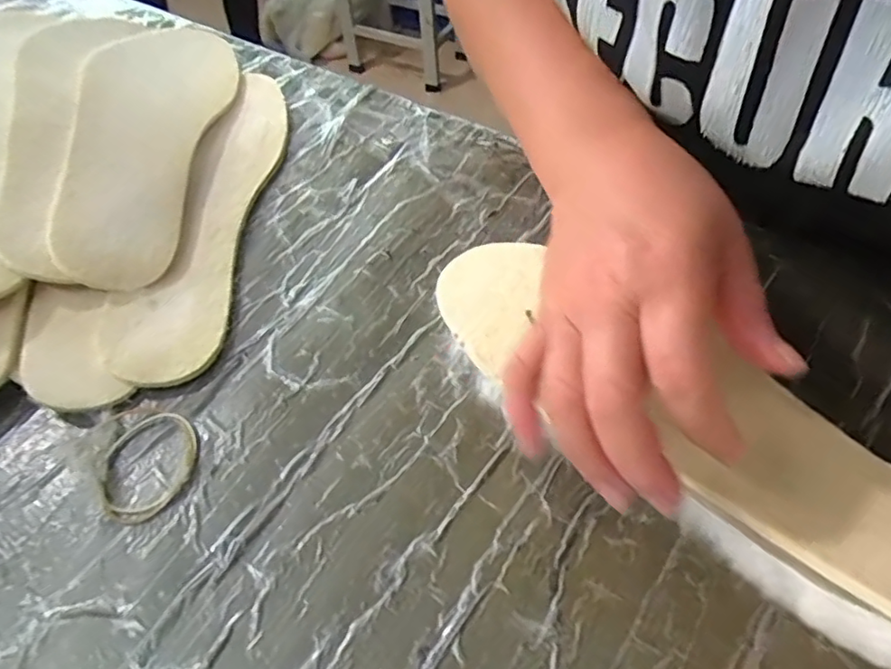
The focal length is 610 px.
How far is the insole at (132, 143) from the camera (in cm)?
40.9
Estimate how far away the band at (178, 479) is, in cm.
29.7
